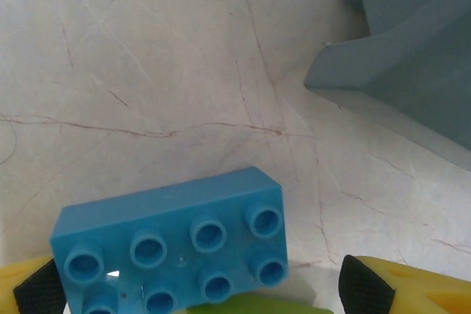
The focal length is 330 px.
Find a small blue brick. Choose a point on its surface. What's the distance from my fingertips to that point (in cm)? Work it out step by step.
Where the fingertips would meet: pixel (203, 273), depth ≈ 9.3 cm
Small blue brick: pixel (157, 252), depth ≈ 8.6 cm
Ahead = object depth - fingertip depth = 8.6 - 9.3 = -0.7 cm
Right of the fingertips ≈ -1.2 cm
Down from the fingertips ≈ -0.8 cm
Straight-line distance = sqrt(ahead^2 + right^2 + down^2) = sqrt((-0.7)^2 + (-1.2)^2 + (-0.8)^2) = 1.6 cm
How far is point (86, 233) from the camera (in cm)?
8.3
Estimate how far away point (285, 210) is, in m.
0.116
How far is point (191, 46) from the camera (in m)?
0.096
